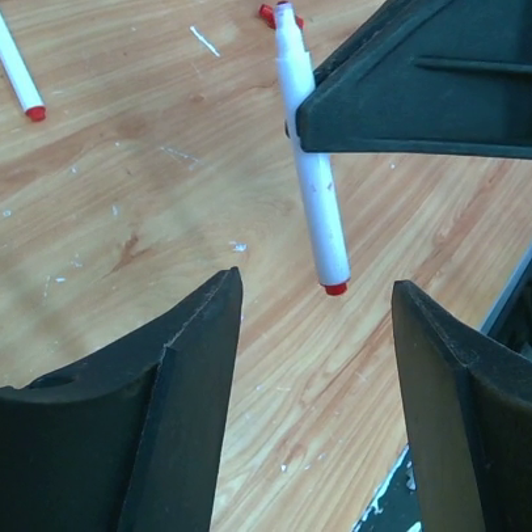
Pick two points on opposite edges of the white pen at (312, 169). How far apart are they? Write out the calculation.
Physical size ≈ 8.3 cm
Edge pixels: (281, 2), (336, 294)
Size in pixels = sqrt((336 - 281)^2 + (294 - 2)^2) = 297 px
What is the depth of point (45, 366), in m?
0.232
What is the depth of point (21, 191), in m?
0.250
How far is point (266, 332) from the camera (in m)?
0.303
